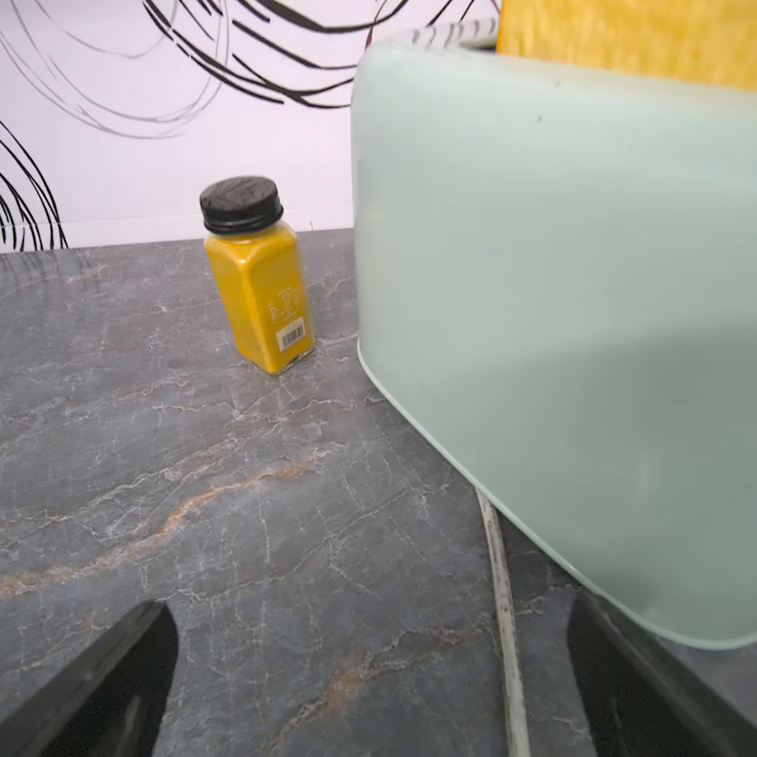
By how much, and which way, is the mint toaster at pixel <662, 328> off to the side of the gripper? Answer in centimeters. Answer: right: 7.1 cm
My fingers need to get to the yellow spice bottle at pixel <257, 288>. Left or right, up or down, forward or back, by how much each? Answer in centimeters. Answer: left: 6.7 cm, then up: 2.2 cm, then forward: 17.4 cm
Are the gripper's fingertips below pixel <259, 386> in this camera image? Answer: yes
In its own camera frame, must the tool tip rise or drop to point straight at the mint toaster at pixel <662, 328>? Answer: up
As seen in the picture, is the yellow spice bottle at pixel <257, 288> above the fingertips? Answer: yes
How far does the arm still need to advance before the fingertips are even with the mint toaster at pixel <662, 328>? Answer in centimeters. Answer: around 3.6 cm
